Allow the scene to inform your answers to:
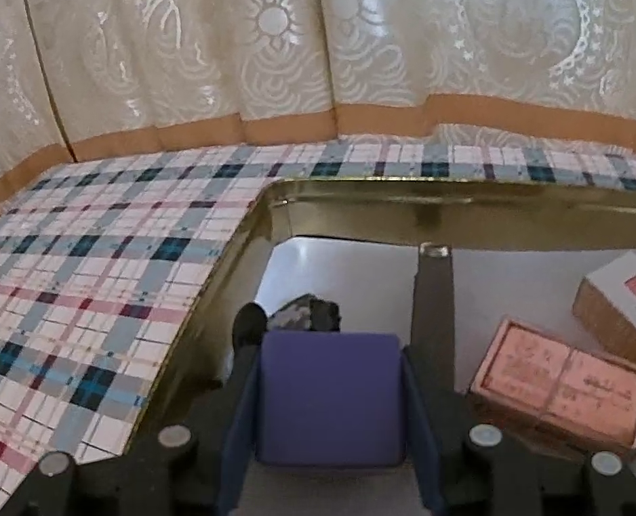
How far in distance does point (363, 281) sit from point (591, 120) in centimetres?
27.1

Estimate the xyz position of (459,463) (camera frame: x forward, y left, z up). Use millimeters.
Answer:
(72, -28, -41)

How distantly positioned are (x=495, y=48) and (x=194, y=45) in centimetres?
25.9

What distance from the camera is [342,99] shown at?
0.330 metres

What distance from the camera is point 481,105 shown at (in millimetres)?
328

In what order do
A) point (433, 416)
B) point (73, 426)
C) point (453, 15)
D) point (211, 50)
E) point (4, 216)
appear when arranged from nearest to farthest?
point (433, 416) → point (73, 426) → point (453, 15) → point (211, 50) → point (4, 216)

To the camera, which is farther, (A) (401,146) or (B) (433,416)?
(A) (401,146)

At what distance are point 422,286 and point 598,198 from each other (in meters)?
0.115

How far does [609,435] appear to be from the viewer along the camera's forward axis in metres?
0.111

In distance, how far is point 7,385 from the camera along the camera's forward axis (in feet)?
0.604

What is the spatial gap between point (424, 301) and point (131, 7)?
1.144 ft

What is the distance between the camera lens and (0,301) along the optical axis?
0.244 meters

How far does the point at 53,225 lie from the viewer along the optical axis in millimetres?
317

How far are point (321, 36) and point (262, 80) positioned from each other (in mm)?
65

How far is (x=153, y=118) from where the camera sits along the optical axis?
1.238ft

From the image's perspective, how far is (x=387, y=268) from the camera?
8.27 inches

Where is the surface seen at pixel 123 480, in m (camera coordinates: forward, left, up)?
(0.063, 0.036, -0.041)

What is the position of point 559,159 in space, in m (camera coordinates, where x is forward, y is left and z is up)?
(0.298, -0.202, 0.082)

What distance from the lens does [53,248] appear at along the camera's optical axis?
0.287m

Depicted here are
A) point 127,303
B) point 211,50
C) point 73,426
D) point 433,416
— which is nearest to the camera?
point 433,416

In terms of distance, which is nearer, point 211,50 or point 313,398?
point 313,398

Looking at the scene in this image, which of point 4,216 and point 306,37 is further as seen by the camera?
point 4,216

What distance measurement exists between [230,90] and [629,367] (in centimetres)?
35.8
